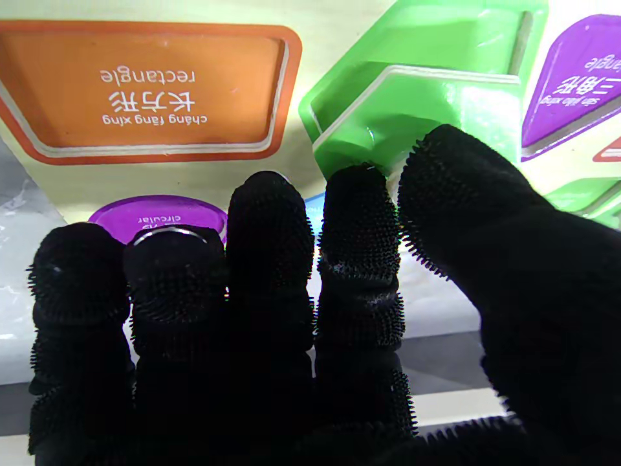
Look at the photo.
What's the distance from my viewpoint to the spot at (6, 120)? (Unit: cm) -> 6.9
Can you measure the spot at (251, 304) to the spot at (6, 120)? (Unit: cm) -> 6.9
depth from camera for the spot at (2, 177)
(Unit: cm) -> 8.8
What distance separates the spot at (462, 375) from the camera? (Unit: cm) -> 52.5
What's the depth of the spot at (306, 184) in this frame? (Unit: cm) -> 11.5
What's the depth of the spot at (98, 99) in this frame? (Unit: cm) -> 7.2
